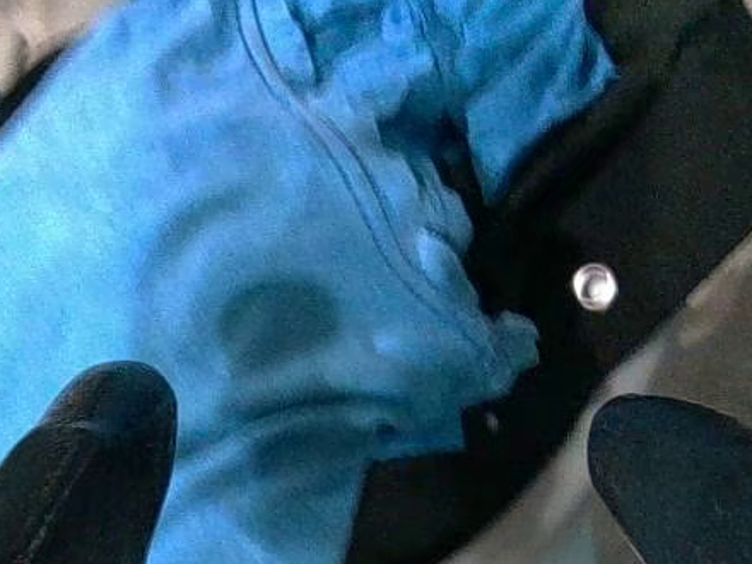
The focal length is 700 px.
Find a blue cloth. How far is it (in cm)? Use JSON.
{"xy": [214, 204], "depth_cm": 17.6}
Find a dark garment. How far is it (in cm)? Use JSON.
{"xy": [655, 183], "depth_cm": 21.1}
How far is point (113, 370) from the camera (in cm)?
9.5
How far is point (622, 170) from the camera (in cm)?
21.4
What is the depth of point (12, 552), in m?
0.06
